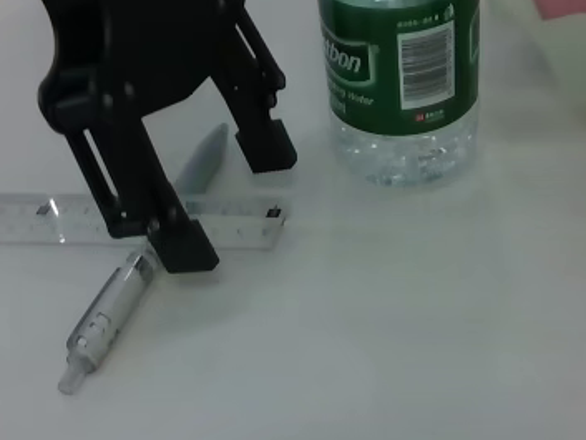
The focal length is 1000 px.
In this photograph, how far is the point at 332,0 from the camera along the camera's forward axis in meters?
0.360

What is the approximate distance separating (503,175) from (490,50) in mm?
92

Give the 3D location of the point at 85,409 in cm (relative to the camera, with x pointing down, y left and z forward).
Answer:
(6.4, 7.0, 33.8)

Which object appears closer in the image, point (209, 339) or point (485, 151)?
point (209, 339)

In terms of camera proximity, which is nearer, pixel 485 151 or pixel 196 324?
pixel 196 324

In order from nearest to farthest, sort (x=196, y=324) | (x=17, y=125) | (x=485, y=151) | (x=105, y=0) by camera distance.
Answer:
(x=105, y=0) < (x=196, y=324) < (x=485, y=151) < (x=17, y=125)

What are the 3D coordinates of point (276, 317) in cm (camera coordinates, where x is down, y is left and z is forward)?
(3.5, 0.6, 35.9)

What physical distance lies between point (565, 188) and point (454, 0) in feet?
0.299

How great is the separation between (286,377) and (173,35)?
0.398 feet

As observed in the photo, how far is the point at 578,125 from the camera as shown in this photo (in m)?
0.423

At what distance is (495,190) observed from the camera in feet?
1.305

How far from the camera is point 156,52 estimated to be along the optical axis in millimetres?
338

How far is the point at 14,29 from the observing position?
1.781 feet

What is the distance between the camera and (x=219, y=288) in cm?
37.5

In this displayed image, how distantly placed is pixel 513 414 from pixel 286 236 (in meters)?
0.120

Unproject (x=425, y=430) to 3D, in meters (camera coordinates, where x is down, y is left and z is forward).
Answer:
(0.067, -0.042, 0.314)

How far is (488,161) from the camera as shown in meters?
0.412

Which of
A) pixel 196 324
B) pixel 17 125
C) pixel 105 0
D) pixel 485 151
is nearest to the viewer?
pixel 105 0

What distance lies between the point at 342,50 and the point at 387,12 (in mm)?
26

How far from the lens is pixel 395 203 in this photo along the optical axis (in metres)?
0.399

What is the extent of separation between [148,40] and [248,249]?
3.69 inches

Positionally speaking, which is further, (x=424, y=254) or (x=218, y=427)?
(x=424, y=254)

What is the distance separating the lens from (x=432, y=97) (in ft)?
1.224
